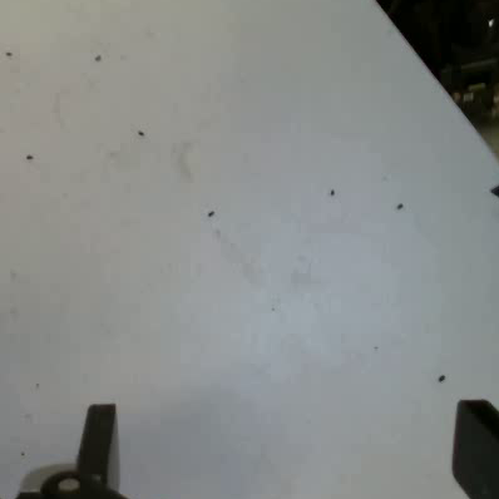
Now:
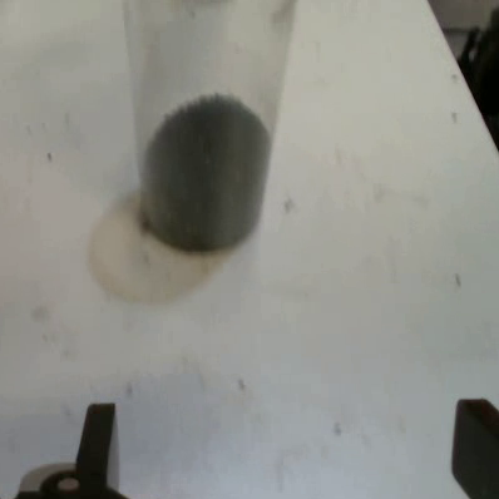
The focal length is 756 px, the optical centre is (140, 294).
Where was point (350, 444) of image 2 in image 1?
[111, 68]
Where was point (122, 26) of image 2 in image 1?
out of view
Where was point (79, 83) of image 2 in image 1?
out of view
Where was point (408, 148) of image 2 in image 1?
out of view
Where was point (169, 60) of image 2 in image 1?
out of view
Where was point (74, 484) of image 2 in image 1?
on the gripper
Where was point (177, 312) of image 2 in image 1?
out of view
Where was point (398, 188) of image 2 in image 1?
out of view
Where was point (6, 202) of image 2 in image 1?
out of view
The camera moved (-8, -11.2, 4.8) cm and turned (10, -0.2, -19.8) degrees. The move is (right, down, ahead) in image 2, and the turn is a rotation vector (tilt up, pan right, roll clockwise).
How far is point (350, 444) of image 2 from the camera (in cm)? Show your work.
In image 1: (111, 68)
Lens distortion: small
Without the rotation = (111, 68) rotated by (-10, 0.2, 19.8) degrees = (168, 207)
Disparity in y = 207 - 444 = -237 px
Pixels from centre = 207 - 294 = -87 px
Depth = (focal length × move down - pixels from centre × move ahead) / disparity = (756 × (-11.2) - (-87) × 4.8) / (-237) = (-8467.2 - (-417.6)) / (-237) = -8049.6 / (-237) = 34.0 cm
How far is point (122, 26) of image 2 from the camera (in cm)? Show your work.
In image 1: out of view, so can't triangulate
Estimated depth ≈ 46.7 cm
